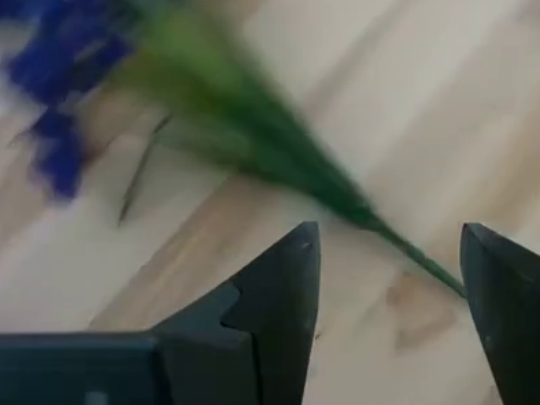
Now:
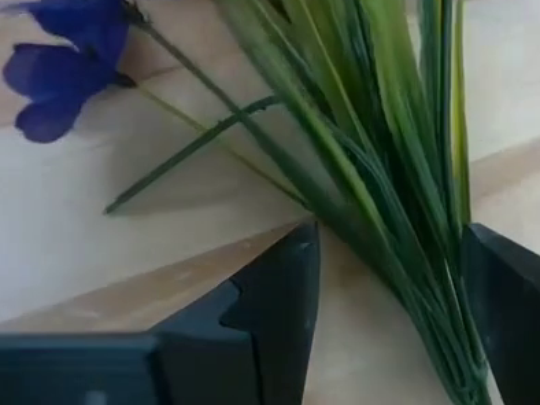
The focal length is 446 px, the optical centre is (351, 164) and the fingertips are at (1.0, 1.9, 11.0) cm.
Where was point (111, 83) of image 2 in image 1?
[88, 155]
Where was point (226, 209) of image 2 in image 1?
[190, 190]
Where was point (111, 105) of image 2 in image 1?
[94, 168]
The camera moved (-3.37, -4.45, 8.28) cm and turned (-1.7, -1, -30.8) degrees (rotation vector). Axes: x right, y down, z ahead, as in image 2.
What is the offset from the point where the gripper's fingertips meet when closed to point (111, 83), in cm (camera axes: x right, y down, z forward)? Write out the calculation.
Match in image 1: (88, 155)
Lens distortion: small
Without the rotation = (88, 155) rotated by (1.7, 1, 30.8) degrees = (141, 12)
Parallax in y = 12 - 83 = -71 px
Pixels from centre = 12 - 164 = -152 px
Depth = (focal length * move down - pixels from centre * move ahead) / parallax = (446 * (-4.45) - (-152) * 8.28) / (-71) = (-1984.7 - (-1258.56)) / (-71) = -726.14 / (-71) = 10.2 cm
Right of the camera = (x - centre x) * depth / focal length = (111 - 351) * 10.2 / 446 = -5.5 cm
Down from the camera = (y - centre y) * depth / focal length = (83 - 164) * 10.2 / 446 = -1.9 cm
Offset = (right, down, depth) - fingertips = (-5.5, -1.9, 10.2) - (1.0, 1.9, 11.0) = (-6.5, -3.8, -0.8) cm
Would the fingertips close on that exact spot? no
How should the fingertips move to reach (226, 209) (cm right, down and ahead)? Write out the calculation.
Match in image 1: (190, 190)
Lens distortion: small
Without the rotation = (190, 190) rotated by (1.7, 1, 30.8) degrees = (211, 94)
Parallax in y = 94 - 209 = -115 px
Pixels from centre = 94 - 164 = -70 px
Depth = (focal length * move down - pixels from centre * move ahead) / parallax = (446 * (-4.45) - (-70) * 8.28) / (-115) = (-1984.7 - (-579.6)) / (-115) = -1405.1 / (-115) = 12.2 cm
Right of the camera = (x - centre x) * depth / focal length = (226 - 351) * 12.2 / 446 = -3.4 cm
Down from the camera = (y - centre y) * depth / focal length = (209 - 164) * 12.2 / 446 = 1.2 cm
Offset = (right, down, depth) - fingertips = (-3.4, 1.2, 12.2) - (1.0, 1.9, 11.0) = (-4.4, -0.7, 1.2) cm
Would the fingertips close on that exact spot? maybe
